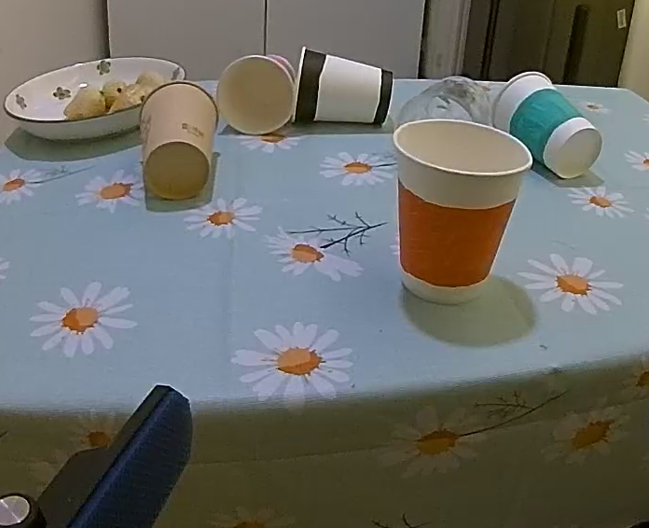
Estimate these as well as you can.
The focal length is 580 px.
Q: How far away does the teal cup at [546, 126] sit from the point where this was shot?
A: 46 centimeters
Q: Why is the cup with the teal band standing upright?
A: It isn't; it's lying on its side.
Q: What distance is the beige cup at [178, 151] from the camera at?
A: 40 centimeters
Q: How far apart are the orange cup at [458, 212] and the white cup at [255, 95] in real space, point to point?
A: 29 centimeters
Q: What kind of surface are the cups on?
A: They are on a table covered with a light blue cloth printed with white daisies.
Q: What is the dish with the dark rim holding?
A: Pale, roundish lumps of food
